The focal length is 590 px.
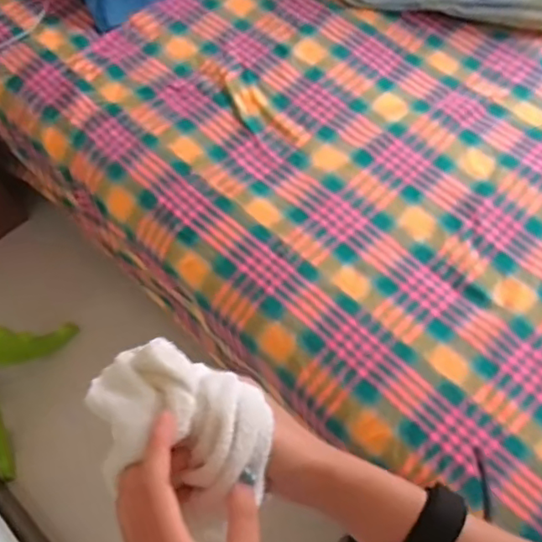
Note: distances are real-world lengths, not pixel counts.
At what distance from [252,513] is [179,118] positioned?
3.345ft

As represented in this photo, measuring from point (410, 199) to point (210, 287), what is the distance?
0.398 metres

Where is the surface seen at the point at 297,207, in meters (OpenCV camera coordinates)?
(0.051, -0.106, 1.095)

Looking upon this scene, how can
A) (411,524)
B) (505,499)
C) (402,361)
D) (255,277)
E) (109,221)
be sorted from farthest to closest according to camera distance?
(109,221), (255,277), (402,361), (505,499), (411,524)

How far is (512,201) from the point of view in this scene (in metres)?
1.069

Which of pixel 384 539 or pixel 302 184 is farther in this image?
pixel 302 184

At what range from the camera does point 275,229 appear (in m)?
1.075

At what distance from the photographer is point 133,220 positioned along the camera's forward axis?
3.782 feet

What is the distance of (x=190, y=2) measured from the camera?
1400mm

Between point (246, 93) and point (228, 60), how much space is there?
3.86 inches

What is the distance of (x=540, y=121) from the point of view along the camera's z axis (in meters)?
1.162

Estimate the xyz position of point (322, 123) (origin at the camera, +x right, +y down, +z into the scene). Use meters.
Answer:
(0.103, -0.276, 1.192)

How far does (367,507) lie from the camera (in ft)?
1.137

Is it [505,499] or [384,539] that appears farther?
[505,499]

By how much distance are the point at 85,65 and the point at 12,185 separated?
48.7cm

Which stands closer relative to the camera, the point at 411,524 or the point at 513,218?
the point at 411,524

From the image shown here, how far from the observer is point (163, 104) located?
1236 mm

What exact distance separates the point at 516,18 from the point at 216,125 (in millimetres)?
656

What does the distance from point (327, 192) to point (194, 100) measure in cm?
34.9

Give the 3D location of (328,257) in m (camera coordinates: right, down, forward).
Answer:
(0.103, -0.016, 1.040)

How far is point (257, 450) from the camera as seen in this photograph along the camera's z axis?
325 mm

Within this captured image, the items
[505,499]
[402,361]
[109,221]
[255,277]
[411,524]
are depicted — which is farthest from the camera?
[109,221]

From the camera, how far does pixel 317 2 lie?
1.374 m
